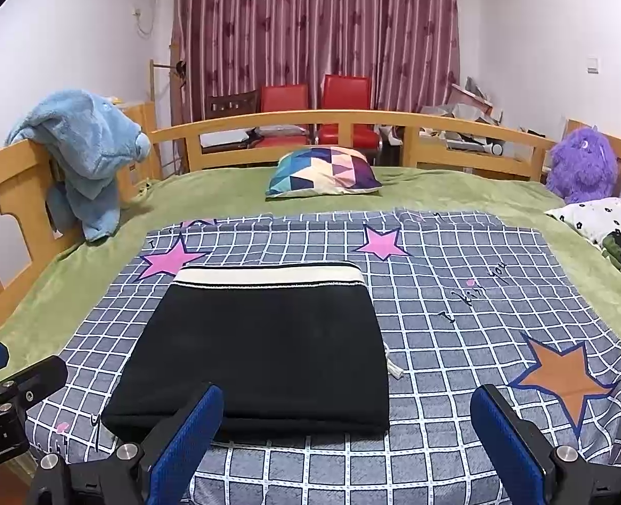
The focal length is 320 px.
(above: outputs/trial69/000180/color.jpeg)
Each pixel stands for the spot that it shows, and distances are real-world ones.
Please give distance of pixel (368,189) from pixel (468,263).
Around 47.2 centimetres

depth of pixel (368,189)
Around 99.3 centimetres

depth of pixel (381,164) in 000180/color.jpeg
Around 199.1 centimetres

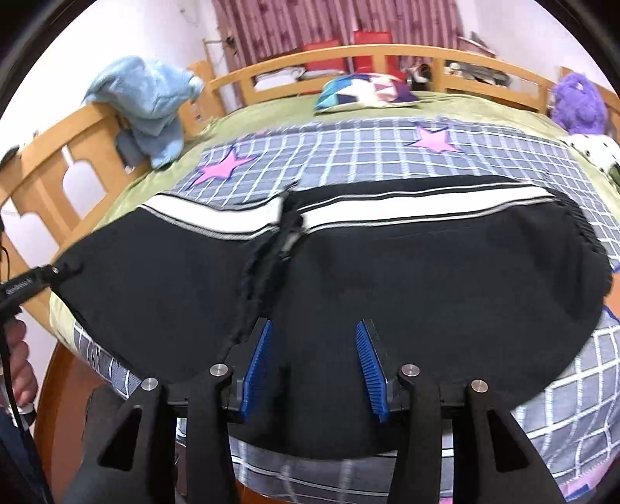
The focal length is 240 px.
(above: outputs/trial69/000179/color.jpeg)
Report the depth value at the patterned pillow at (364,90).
Around 64.6 centimetres

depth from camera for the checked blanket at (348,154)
Around 40.9 centimetres

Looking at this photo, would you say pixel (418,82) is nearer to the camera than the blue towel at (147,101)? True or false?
False

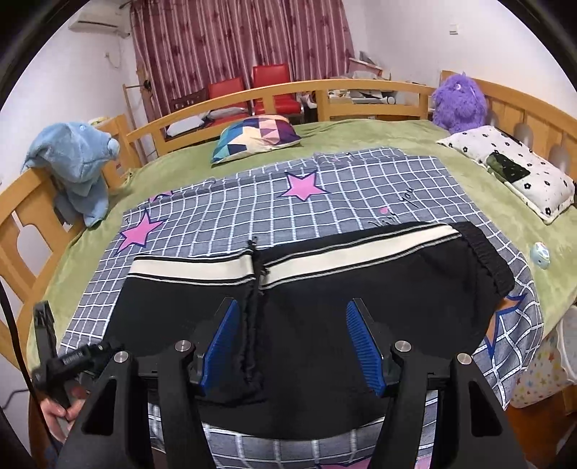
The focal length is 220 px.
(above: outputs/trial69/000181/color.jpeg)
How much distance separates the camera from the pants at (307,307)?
Around 28.4 centimetres

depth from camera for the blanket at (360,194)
Around 50.4 centimetres

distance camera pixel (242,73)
Around 175.3 centimetres

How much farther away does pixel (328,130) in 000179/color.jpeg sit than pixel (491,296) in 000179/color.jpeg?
Around 32.7 centimetres

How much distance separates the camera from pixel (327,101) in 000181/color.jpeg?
Around 99.3 centimetres

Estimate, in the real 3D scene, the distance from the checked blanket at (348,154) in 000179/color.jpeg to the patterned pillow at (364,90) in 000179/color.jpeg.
Around 46.7 centimetres

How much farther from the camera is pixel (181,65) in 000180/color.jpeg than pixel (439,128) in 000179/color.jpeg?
184.3 centimetres

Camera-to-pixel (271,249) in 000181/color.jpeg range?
Around 36.0 centimetres

